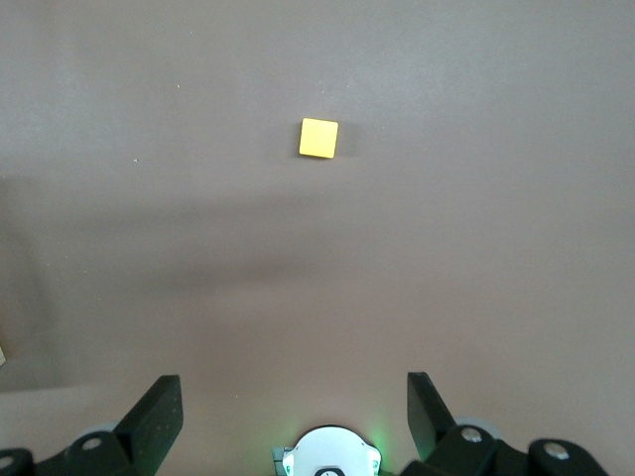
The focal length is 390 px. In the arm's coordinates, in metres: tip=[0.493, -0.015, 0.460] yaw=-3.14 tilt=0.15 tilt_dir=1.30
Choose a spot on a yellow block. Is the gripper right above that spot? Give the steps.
Yellow block: pixel (318, 138)
Where the gripper would land: (321, 202)
Error right in the image ≈ -0.002 m
Error up in the image ≈ 0.100 m
Image right, in the arm's axes = (cos(yaw), sin(yaw)) = (cos(-3.14), sin(-3.14)) = (-1.000, -0.002)
Image up, in the arm's axes = (-sin(yaw), cos(yaw)) = (0.002, -1.000)
Move = error right · image right + error up · image up = -0.002 · (-1.000, -0.002) + 0.100 · (0.002, -1.000) = (0.002, -0.100) m
Goal = tip + move = (0.493, -0.015) + (0.002, -0.100) = (0.495, -0.115) m
Distance to move = √(0.002² + (-0.100)²) = 0.100 m
Lined up (within 0.02 m)? 0.100 ≥ 0.02, so no
